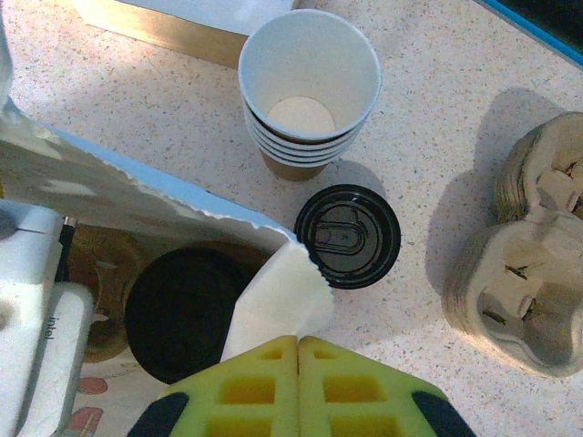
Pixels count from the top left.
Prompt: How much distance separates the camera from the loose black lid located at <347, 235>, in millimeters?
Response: 318 mm

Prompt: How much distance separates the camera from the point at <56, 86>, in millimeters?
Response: 355 mm

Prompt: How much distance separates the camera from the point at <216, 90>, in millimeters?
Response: 365 mm

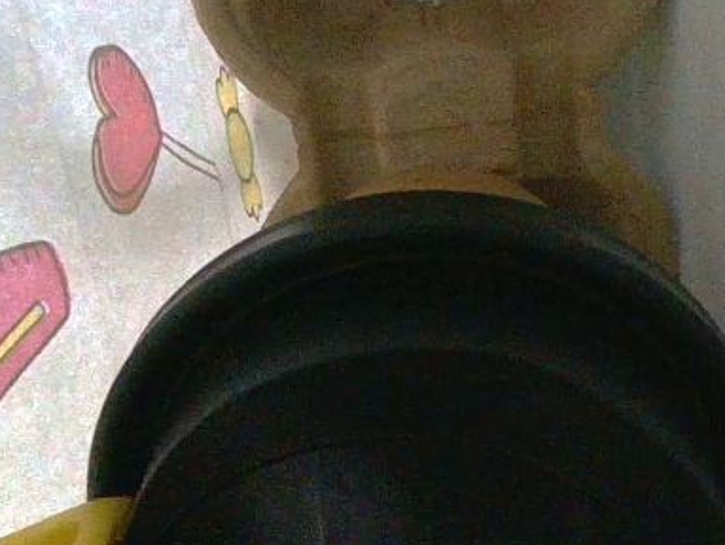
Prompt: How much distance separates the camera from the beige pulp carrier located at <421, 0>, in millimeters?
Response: 188 mm

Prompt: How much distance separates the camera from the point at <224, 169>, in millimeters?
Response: 188 mm

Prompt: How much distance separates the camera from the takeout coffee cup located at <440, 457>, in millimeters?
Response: 74 mm

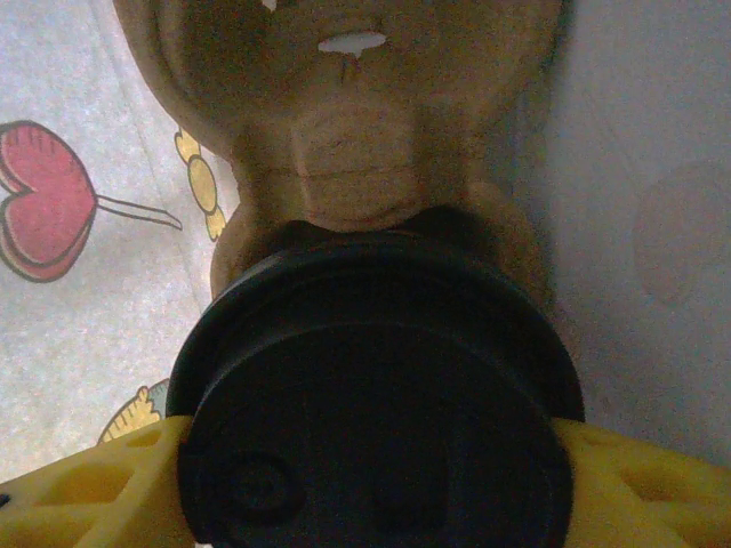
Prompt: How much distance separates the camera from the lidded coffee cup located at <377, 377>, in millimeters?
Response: 70 mm

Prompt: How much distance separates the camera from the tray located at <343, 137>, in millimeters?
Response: 112 mm

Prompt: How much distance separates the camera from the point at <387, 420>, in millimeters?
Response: 72 mm

